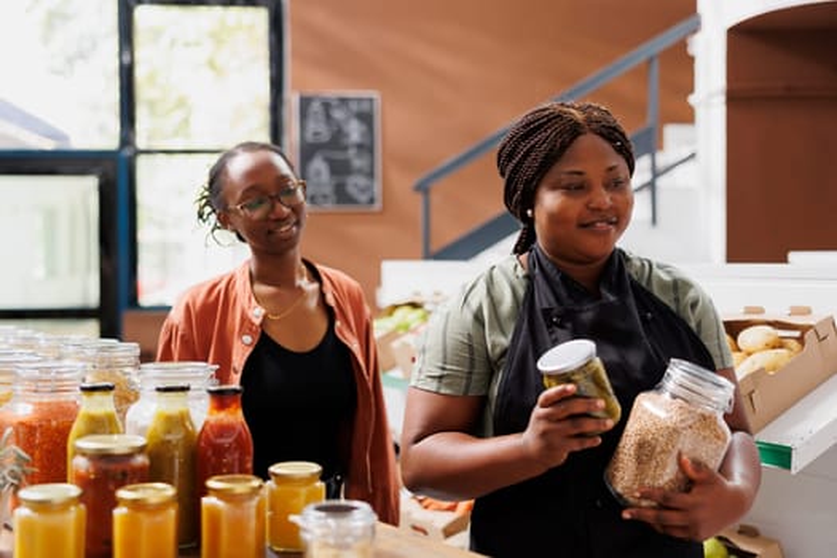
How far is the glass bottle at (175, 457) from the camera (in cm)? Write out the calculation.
Edge pixels: (177, 385), (180, 549)
Physical span: about 23.9 cm
Apparent span = sqrt((180 - 177)^2 + (549 - 385)^2) = 164 px
Focal length: about 1070 px
Distance from the camera = focal length * physical span / apparent span = 1070 * 23.9 / 164 = 155.9 cm
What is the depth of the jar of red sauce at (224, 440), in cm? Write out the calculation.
Edge pixels: (237, 386), (200, 495)
Physical span: about 16.6 cm
Apparent span = sqrt((237 - 200)^2 + (495 - 386)^2) = 115 px
Distance from the camera = focal length * physical span / apparent span = 1070 * 16.6 / 115 = 154.5 cm
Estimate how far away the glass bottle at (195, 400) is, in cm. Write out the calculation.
Edge pixels: (125, 432), (217, 367)
Physical span: about 17.1 cm
Apparent span = sqrt((217 - 125)^2 + (432 - 367)^2) = 113 px
Distance from the camera = focal length * physical span / apparent span = 1070 * 17.1 / 113 = 161.9 cm
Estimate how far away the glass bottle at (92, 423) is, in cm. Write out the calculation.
Edge pixels: (95, 383), (72, 482)
Physical span: about 15.0 cm
Apparent span = sqrt((95 - 72)^2 + (482 - 383)^2) = 102 px
Distance from the camera = focal length * physical span / apparent span = 1070 * 15.0 / 102 = 157.4 cm
